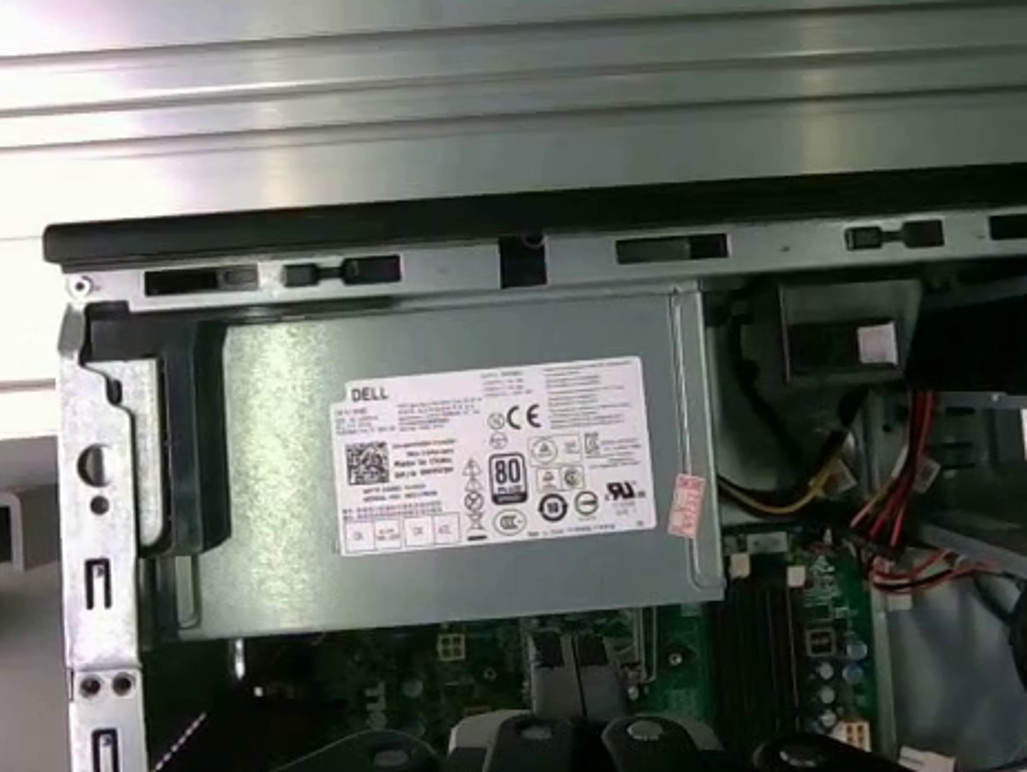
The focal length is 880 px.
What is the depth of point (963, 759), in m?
0.364
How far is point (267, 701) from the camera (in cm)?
32.7
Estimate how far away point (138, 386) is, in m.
0.202
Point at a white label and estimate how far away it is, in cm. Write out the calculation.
Pixel: (514, 452)
Opposite edges: (333, 470), (648, 441)
Apparent size = sqrt((648 - 333)**2 + (470 - 441)**2) = 316 px
Physical size ~ 7.7 cm
Distance = focal length * physical size / apparent size = 880 * 7.7 / 316 = 21.4 cm
